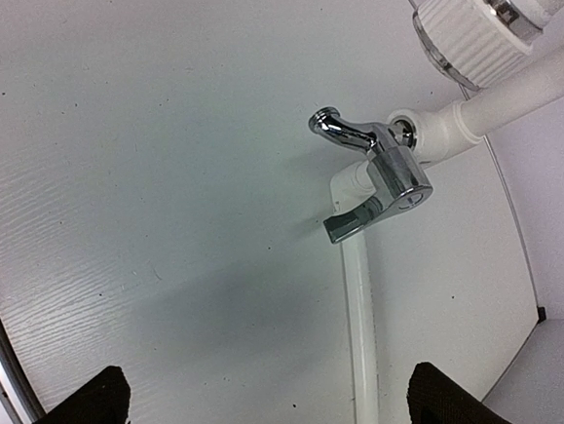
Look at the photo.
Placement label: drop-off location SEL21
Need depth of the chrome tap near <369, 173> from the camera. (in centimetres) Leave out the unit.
18.8
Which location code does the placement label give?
SEL21
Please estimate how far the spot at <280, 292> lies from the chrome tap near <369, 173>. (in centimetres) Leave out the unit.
16.1
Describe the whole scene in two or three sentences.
A shiny metal tap is fitted to white plastic pipes in front of a pale, lightly specked panel. A ribbed white fitting with metal bands sits in the upper right corner. Two dark gripper tips show along the bottom edge.
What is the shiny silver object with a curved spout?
It is a chrome tap.
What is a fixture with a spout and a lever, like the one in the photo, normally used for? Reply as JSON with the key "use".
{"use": "turning a flow of water on and off"}
